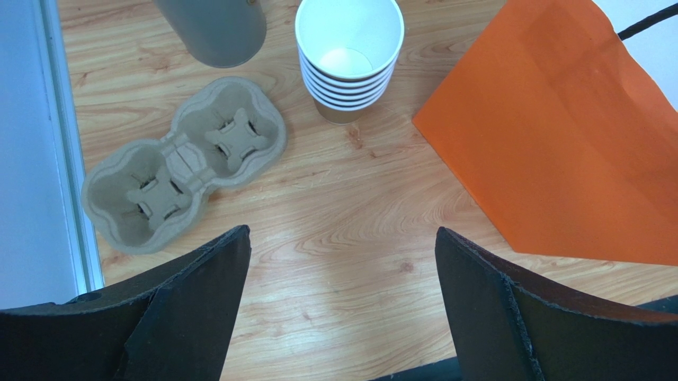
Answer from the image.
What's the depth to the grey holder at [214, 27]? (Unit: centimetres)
The depth is 34.9 centimetres.
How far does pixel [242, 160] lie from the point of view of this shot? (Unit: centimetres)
Roughly 39.3 centimetres from the viewpoint.
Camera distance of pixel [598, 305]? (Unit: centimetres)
It's about 7.1 centimetres away.
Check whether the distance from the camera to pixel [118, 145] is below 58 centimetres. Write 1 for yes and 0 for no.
1
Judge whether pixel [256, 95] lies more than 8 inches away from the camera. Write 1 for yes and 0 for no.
1
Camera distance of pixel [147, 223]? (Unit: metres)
I'd estimate 0.377 metres.
